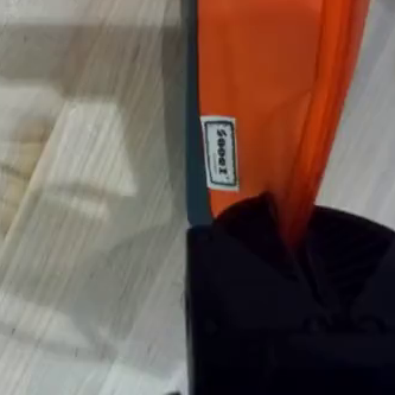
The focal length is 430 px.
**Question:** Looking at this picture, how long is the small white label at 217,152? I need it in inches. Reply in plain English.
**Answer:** From one end to the other, the small white label at 217,152 is roughly 1.4 in.

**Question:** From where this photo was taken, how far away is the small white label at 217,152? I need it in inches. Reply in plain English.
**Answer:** The z-distance from the camera to the small white label at 217,152 is 8.1 in.

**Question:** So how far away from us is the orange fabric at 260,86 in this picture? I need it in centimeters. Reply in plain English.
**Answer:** Relative to the camera, the orange fabric at 260,86 sits at a depth of 18.8 cm.

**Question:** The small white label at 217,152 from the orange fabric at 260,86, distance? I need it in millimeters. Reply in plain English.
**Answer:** The orange fabric at 260,86 lies at a distance from the small white label at 217,152 of about 36 mm.

